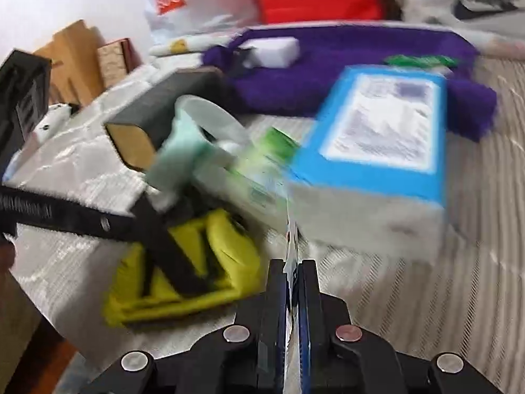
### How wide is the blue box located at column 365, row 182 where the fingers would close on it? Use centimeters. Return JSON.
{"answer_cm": 8.6}

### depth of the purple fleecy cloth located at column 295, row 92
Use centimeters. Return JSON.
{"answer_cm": 32.2}

